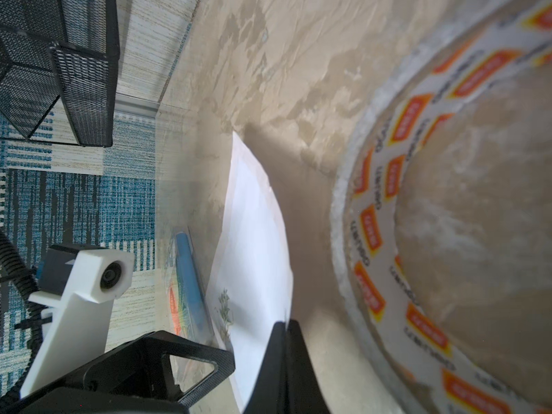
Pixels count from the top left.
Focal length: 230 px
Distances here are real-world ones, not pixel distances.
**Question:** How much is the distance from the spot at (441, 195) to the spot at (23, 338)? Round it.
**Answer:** 0.70 metres.

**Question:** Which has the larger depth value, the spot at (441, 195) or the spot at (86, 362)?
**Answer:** The spot at (86, 362).

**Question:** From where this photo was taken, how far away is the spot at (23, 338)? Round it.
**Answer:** 0.47 metres.

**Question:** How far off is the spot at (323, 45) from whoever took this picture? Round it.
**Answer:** 0.11 metres.

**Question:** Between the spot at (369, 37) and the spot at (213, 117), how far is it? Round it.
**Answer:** 0.17 metres.

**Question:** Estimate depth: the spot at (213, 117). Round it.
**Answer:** 0.23 metres.

